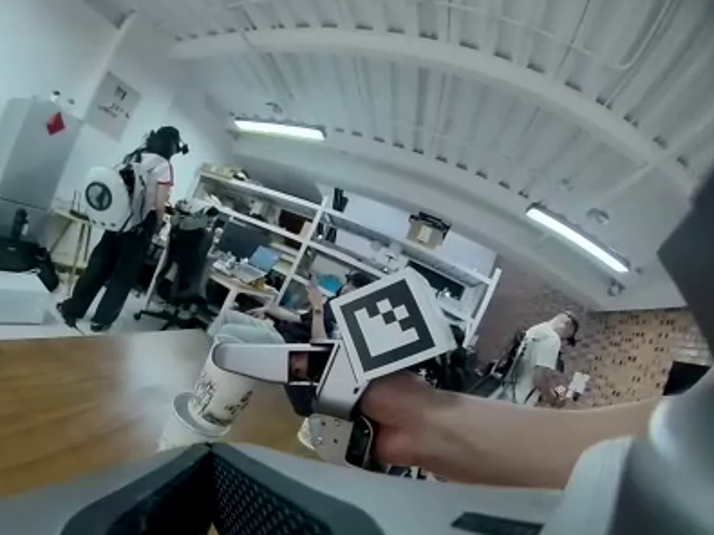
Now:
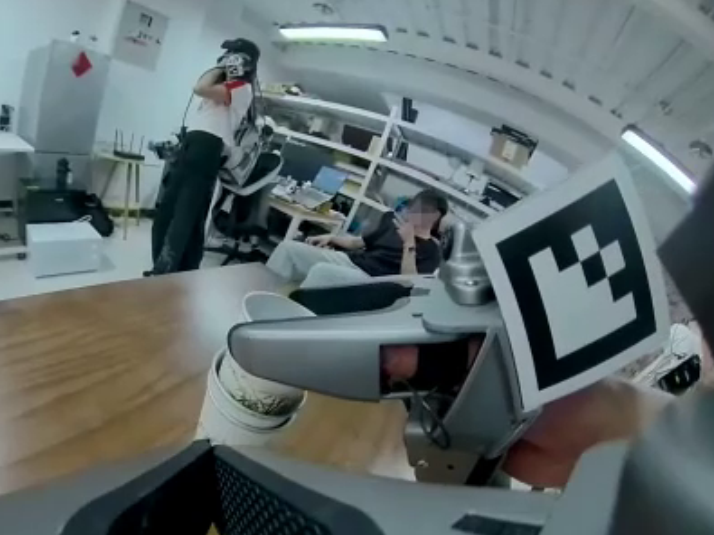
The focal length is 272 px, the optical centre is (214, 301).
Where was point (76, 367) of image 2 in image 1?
[57, 399]
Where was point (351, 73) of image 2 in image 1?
[291, 164]
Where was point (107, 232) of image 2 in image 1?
[52, 287]
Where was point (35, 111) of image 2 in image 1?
[3, 158]
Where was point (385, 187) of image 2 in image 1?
[314, 266]
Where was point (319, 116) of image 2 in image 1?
[259, 200]
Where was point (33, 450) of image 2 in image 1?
[29, 457]
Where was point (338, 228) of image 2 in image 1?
[271, 301]
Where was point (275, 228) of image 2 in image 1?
[213, 299]
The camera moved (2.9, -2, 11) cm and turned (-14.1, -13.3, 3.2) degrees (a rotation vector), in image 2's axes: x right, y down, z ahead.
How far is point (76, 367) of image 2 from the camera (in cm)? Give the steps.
Same point in image 1: (57, 399)
Lens distortion: too large to triangulate
Depth ≈ 27.3 cm
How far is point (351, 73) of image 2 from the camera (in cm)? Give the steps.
Same point in image 1: (291, 164)
Lens distortion: too large to triangulate
Depth ≈ 255.8 cm
